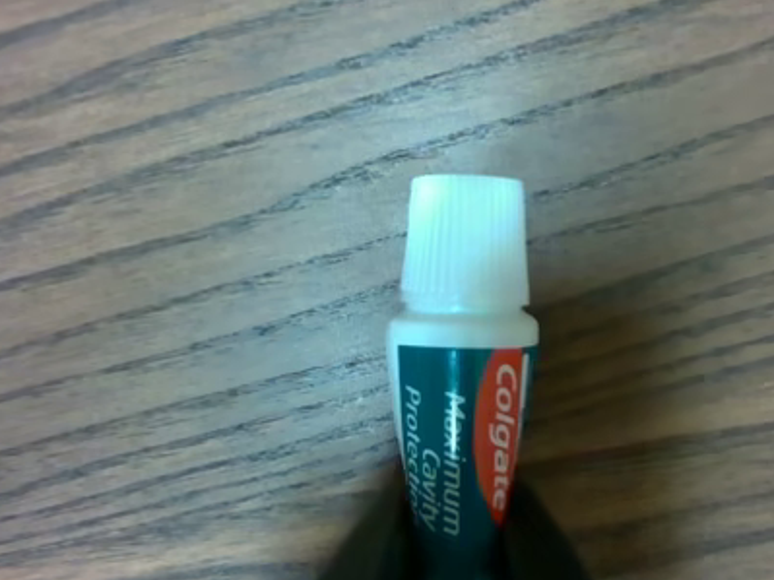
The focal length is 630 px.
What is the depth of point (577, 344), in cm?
10.1
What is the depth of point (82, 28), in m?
0.102
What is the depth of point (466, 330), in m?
0.076
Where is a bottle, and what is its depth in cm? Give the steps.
Location: (462, 336)
Edge pixels: (394, 407), (526, 407)
Size in the image = 526 - 394 = 132 px
Physical size ≈ 1.7 cm
Depth = focal length × physical size / size in the image = 630 × 1.7 / 132 = 8.1 cm
